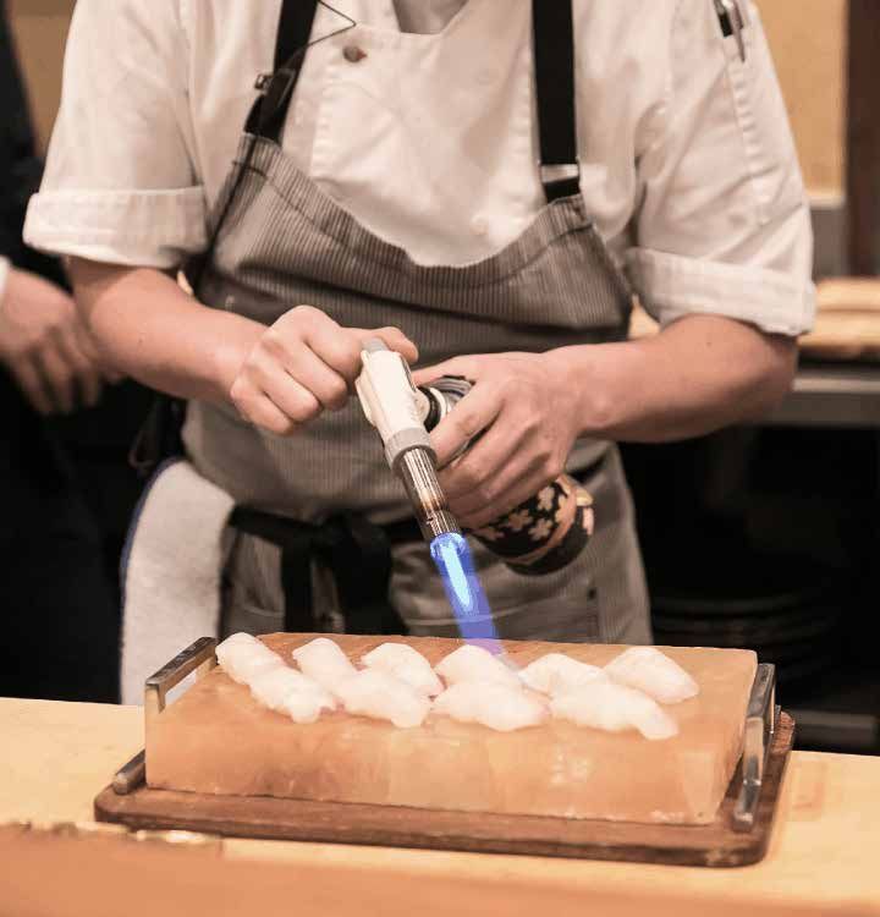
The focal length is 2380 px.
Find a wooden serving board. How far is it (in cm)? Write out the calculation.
Location: (461, 825)
Opposite edges: (99, 816), (769, 830)
Apparent size = √((769 − 99)² + (830 − 816)²) = 670 px
Real size ≈ 36.3 cm
Depth = focal length × real size ÷ apparent size = 2380 × 36.3 ÷ 670 = 128.9 cm
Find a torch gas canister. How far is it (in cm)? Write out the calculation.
Location: (534, 517)
Opposite edges: (427, 385), (568, 561)
Apparent size = √((568 − 427)² + (561 − 385)²) = 226 px
Real size ≈ 14.9 cm
Depth = focal length × real size ÷ apparent size = 2380 × 14.9 ÷ 226 = 156.9 cm
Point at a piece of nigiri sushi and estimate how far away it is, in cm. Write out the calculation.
Location: (614, 709)
Opposite edges: (551, 698), (677, 724)
Apparent size = √((677 − 551)² + (724 − 698)²) = 129 px
Real size ≈ 7.0 cm
Depth = focal length × real size ÷ apparent size = 2380 × 7.0 ÷ 129 = 129.1 cm
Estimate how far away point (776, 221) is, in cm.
175.8
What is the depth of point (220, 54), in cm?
169.4
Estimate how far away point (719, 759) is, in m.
1.278
